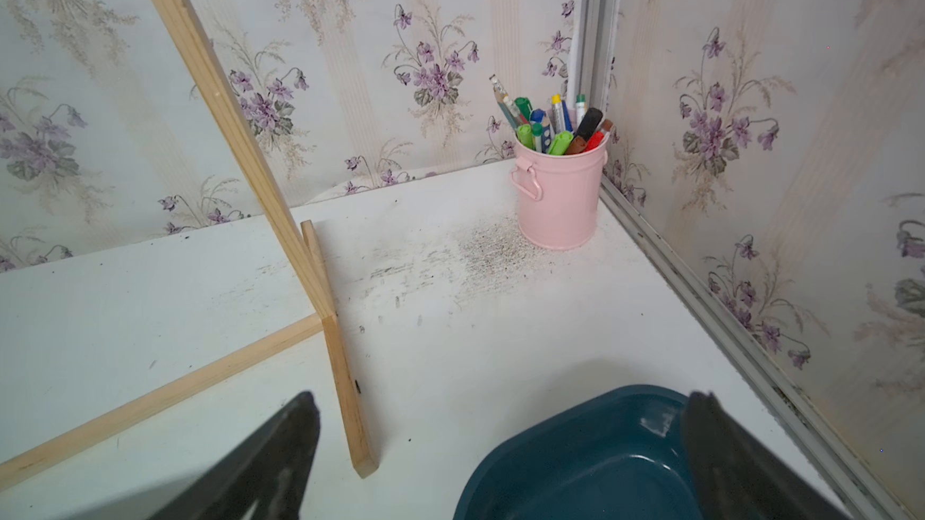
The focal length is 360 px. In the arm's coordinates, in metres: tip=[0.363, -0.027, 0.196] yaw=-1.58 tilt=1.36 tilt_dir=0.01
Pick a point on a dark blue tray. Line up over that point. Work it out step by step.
Dark blue tray: pixel (590, 466)
Where the gripper would land: below the picture
Offset right in the picture ~ 0.050 m
Offset up in the picture ~ 0.043 m
Picture right, in the arm's axes = (cos(yaw), sin(yaw)) = (cos(-1.58), sin(-1.58)) = (-0.009, -1.000)
Picture up, in the arm's axes = (-sin(yaw), cos(yaw)) = (1.000, -0.009)
Move = offset right * picture right + offset up * picture up = 0.050 * (-0.009, -1.000) + 0.043 * (1.000, -0.009) = (0.043, -0.050) m
New position = tip + move = (0.363, -0.027) + (0.043, -0.050) = (0.406, -0.077) m
Length of the move = sqrt(0.043**2 + (-0.050)**2) = 0.066 m
Lined up to begin with (within 0.02 m)? 0.066 >= 0.02, so no
